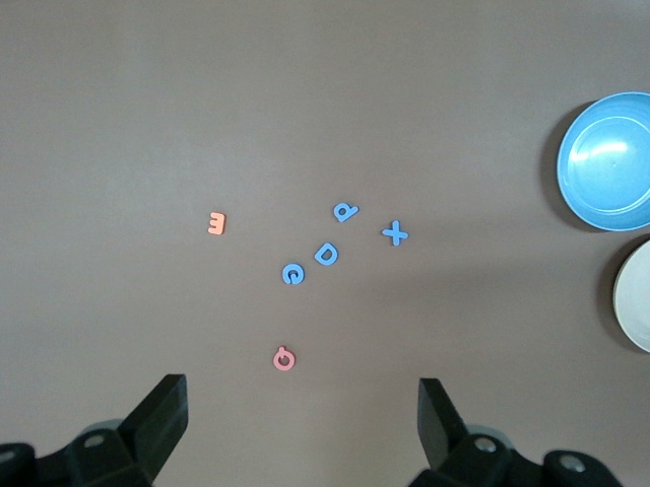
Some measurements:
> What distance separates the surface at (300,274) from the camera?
Somewhere near 609 millimetres.
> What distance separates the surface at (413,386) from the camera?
Somewhere near 633 millimetres.
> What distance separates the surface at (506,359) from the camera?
Somewhere near 628 millimetres.
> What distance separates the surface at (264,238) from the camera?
Somewhere near 604 millimetres.
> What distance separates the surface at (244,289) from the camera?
Somewhere near 613 millimetres.
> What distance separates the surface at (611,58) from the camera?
Somewhere near 572 millimetres.
